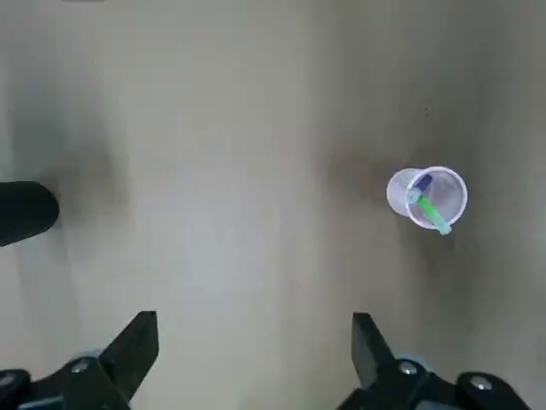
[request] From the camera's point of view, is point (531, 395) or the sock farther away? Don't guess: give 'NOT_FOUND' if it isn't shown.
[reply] NOT_FOUND
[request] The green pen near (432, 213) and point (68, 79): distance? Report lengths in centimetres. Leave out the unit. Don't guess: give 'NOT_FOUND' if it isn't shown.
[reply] 61.9
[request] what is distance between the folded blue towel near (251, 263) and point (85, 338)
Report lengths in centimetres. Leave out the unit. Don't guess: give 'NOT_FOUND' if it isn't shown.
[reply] NOT_FOUND
